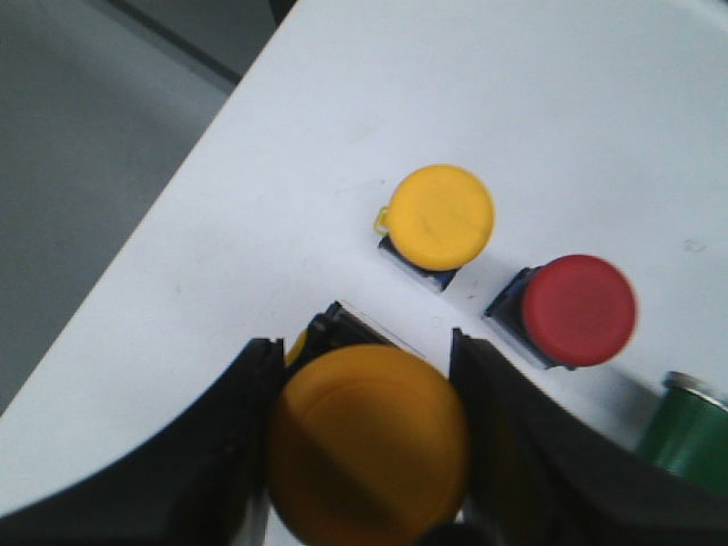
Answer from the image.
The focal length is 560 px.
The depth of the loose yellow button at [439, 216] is 196 mm.
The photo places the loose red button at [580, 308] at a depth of 188 mm.
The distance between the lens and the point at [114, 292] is 271 mm.
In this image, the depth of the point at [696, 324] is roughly 260 mm.
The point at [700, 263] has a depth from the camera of 265 mm.
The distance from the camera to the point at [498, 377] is 104 mm.
